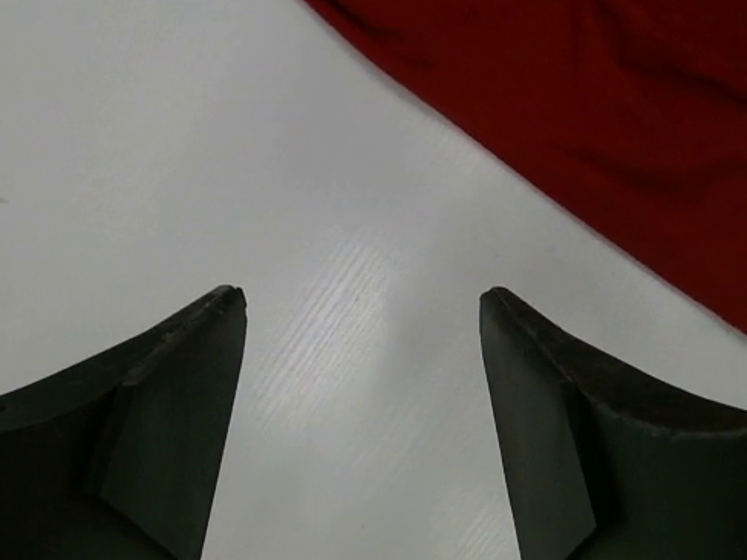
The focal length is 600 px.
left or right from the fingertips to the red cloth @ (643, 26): Right
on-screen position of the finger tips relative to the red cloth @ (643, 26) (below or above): Below
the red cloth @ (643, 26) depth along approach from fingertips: 21.8 cm
